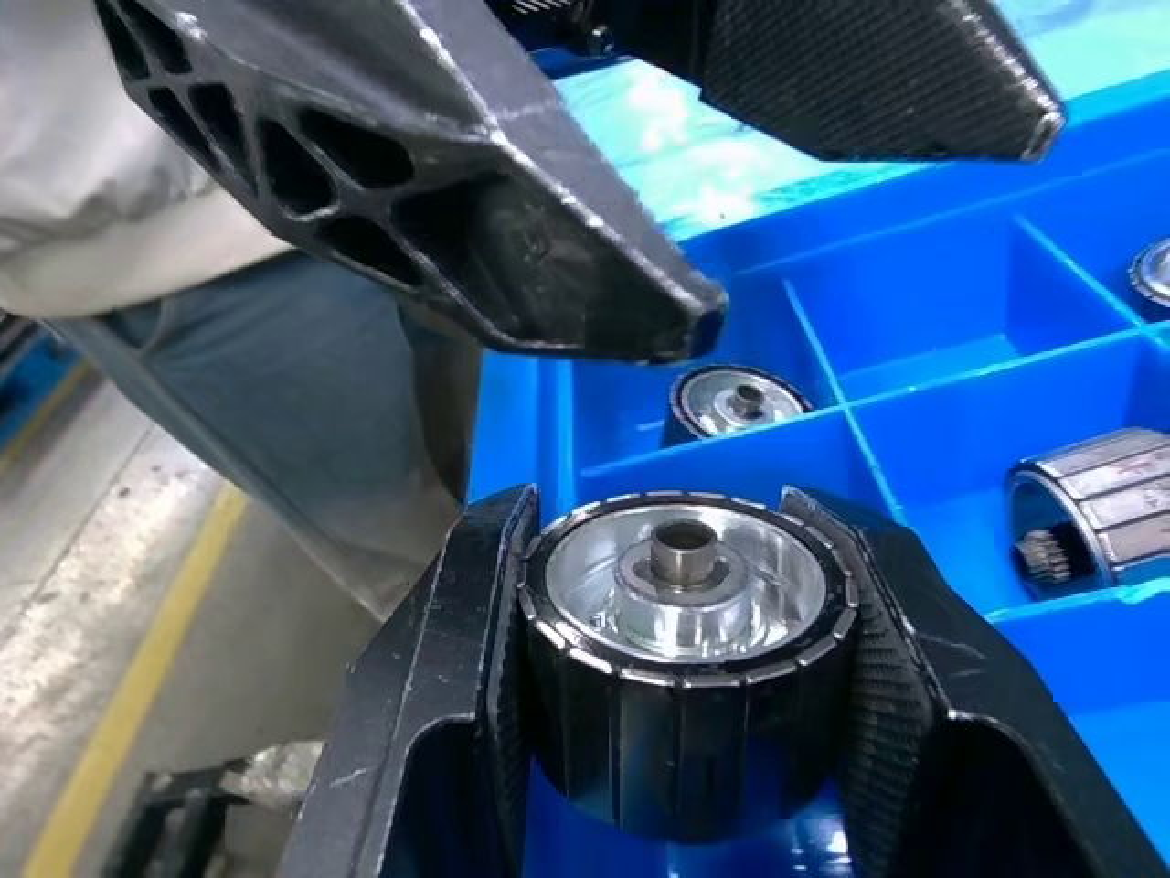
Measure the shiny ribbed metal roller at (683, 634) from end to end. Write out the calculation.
Actual span ~ 3.8 cm
Edges: (652, 834), (705, 496)
Span in pixels = sqrt((705 - 652)**2 + (834 - 496)**2) = 342 px
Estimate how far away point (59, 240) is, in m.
0.330
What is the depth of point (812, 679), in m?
0.066
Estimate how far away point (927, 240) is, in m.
0.165
